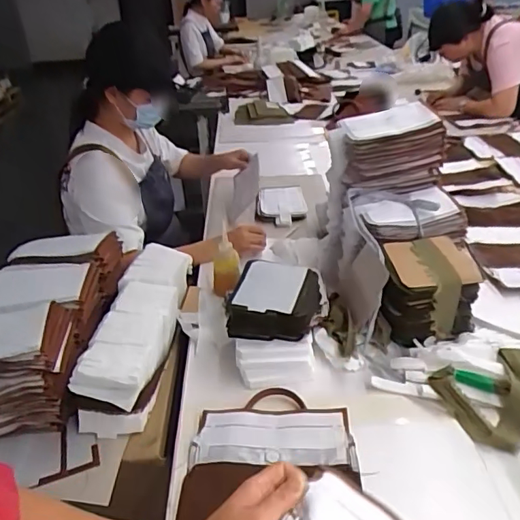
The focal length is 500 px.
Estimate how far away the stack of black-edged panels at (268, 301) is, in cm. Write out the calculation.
Endpoints: (226, 305), (320, 305)
Physical size ≈ 17.4 cm
Size in pixels = 320 − 226 = 94 px
Distance from the camera = focal length × physical size ÷ size in pixels = 500 × 17.4 ÷ 94 = 92.6 cm
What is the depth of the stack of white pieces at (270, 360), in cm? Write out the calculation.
Endpoints: (236, 364), (314, 358)
Physical size ≈ 13.8 cm
Size in pixels = √((314 − 236)² + (364 − 358)²) = 78 px
Distance from the camera = focal length × physical size ÷ size in pixels = 500 × 13.8 ÷ 78 = 88.5 cm
